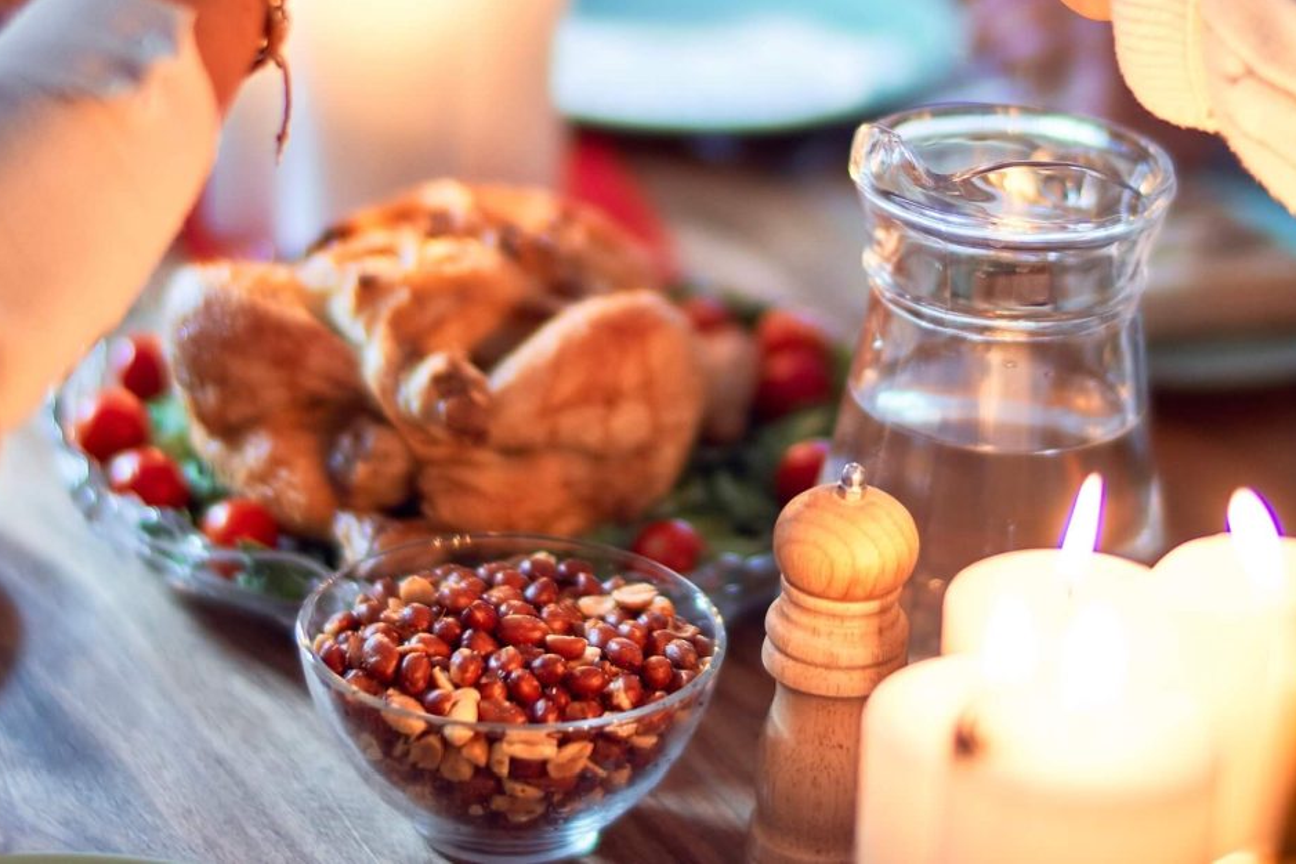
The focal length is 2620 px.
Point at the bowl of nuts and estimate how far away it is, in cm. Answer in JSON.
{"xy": [510, 686], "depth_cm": 87.5}
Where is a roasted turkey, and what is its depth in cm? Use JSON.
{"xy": [442, 372], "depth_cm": 103.7}
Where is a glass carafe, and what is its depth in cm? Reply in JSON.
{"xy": [1005, 333], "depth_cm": 93.6}
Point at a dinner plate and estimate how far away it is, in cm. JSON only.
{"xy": [750, 35], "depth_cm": 173.1}
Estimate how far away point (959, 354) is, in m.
0.946
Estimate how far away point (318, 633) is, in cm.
91.6
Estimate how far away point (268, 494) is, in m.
1.071
